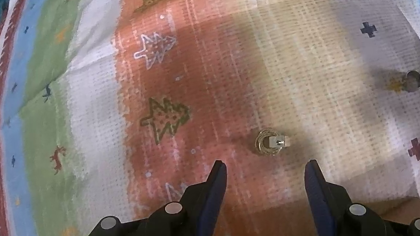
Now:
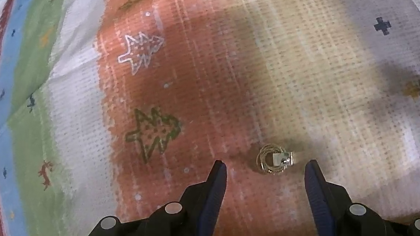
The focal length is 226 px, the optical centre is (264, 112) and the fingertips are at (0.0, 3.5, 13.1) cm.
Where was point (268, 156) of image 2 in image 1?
[265, 139]
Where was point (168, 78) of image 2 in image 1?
[179, 72]
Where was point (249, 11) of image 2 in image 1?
[251, 16]
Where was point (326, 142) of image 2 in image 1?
[317, 128]
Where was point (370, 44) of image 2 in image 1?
[358, 45]
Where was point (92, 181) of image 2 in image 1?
[105, 162]
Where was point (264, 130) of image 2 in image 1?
[262, 117]
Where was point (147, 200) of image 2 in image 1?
[156, 177]
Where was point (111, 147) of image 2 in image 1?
[125, 131]
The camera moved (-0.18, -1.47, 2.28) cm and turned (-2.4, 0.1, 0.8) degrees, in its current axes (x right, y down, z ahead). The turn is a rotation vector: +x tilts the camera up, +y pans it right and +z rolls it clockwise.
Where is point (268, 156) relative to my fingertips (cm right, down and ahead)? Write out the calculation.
Match in image 1: (265, 139)
Lens distortion: small
With the camera's turn undone = (265, 139) rotated by (2.4, -0.1, -0.8) degrees = (265, 129)
Shift in y = 129 - 156 = -27 px
Pixels from centre = 129 - 112 = 17 px
Depth = (focal length * move down - pixels from centre * move ahead) / shift = (226 * (-1.47) - 17 * 2.28) / (-27) = (-332.22 - 38.76) / (-27) = -370.98 / (-27) = 13.7 cm
Right of the camera = (x - centre x) * depth / focal length = (268 - 264) * 13.7 / 226 = 0.2 cm
Down from the camera = (y - centre y) * depth / focal length = (156 - 112) * 13.7 / 226 = 2.7 cm
From the fingertips = (right, down, depth) - fingertips = (0.2, 2.7, 13.7) - (0.0, 3.5, 13.1) = (0.2, -0.8, 0.6) cm
Between the fingers? maybe
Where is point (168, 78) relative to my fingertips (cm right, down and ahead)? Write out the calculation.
Match in image 1: (179, 72)
Lens distortion: small
With the camera's turn undone = (179, 72) rotated by (2.4, -0.1, -0.8) degrees = (177, 63)
Shift in y = 63 - 78 = -15 px
Pixels from centre = 63 - 112 = -49 px
Depth = (focal length * move down - pixels from centre * move ahead) / shift = (226 * (-1.47) - (-49) * 2.28) / (-15) = (-332.22 - (-111.72)) / (-15) = -220.5 / (-15) = 14.7 cm
Right of the camera ≈ -6.8 cm
Down from the camera ≈ -2.4 cm
From the fingertips = (right, down, depth) - fingertips = (-6.8, -2.4, 14.7) - (0.0, 3.5, 13.1) = (-6.8, -5.9, 1.6) cm
Between the fingers? no
